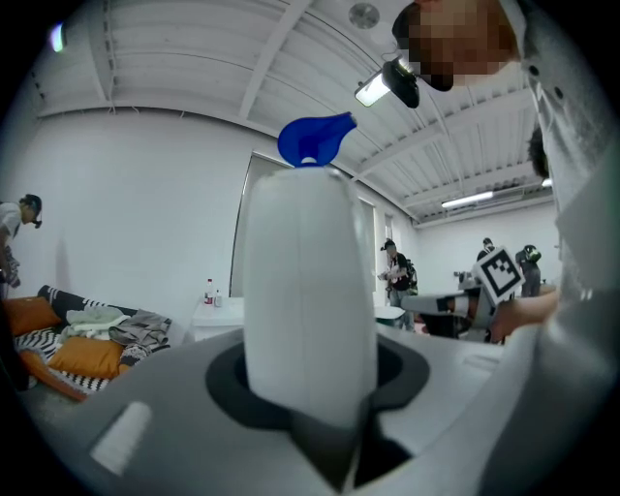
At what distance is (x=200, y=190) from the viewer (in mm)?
1099

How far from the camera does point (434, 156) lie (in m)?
1.731

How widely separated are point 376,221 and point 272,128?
2529 millimetres

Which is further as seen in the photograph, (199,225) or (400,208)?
(400,208)

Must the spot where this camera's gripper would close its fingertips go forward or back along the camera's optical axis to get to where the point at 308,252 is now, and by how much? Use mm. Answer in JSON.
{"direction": "back", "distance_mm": 54}

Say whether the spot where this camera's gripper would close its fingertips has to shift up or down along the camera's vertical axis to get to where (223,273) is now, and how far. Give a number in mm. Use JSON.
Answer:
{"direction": "down", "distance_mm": 172}

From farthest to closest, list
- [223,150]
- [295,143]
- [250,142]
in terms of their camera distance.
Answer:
[250,142]
[223,150]
[295,143]

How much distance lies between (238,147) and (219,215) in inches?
32.86

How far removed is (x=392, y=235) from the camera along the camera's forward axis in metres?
3.340

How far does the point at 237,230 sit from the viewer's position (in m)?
1.440

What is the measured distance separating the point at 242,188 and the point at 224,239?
56.5 centimetres

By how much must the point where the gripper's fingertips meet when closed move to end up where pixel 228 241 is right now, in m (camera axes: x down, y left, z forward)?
(-0.115, 0.786, 1.115)

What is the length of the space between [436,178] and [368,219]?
5.531ft

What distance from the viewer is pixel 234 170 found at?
1308 millimetres

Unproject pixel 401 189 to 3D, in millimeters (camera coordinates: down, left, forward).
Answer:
(-1317, -1969, 2829)

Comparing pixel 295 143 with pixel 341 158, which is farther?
pixel 341 158

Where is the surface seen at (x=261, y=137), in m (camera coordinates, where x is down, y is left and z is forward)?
(-1.387, 0.646, 1.497)

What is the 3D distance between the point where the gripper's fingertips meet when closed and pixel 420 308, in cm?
18.0

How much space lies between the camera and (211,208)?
115.9 cm

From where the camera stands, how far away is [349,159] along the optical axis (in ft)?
6.950

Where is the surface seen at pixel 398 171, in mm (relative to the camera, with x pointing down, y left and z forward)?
(-1419, -1583, 2293)

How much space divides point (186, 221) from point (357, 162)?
2.522m

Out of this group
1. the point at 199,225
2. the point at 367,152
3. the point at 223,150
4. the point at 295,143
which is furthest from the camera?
the point at 367,152

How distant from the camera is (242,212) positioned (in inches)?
58.40

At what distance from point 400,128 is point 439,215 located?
3275 mm

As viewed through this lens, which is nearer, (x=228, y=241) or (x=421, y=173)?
(x=228, y=241)

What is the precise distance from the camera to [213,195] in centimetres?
117.4
